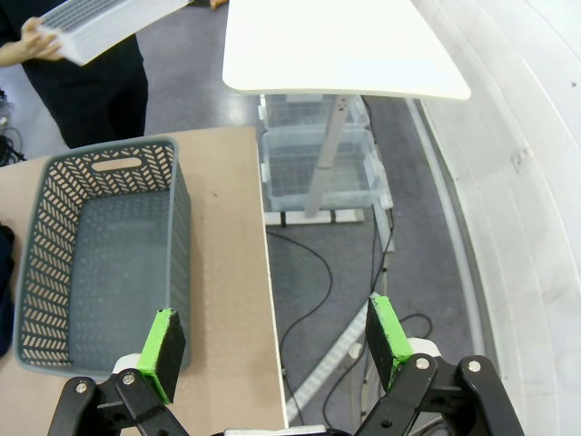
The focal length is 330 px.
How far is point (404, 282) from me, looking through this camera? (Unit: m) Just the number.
1.38
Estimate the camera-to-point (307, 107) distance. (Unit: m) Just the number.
1.75
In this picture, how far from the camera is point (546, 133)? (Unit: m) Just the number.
0.87
